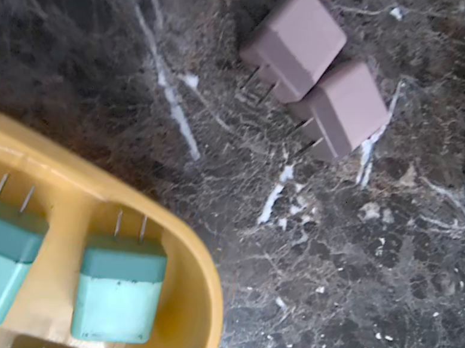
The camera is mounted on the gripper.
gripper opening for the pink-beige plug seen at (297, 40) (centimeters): 5
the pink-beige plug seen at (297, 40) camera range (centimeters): 21
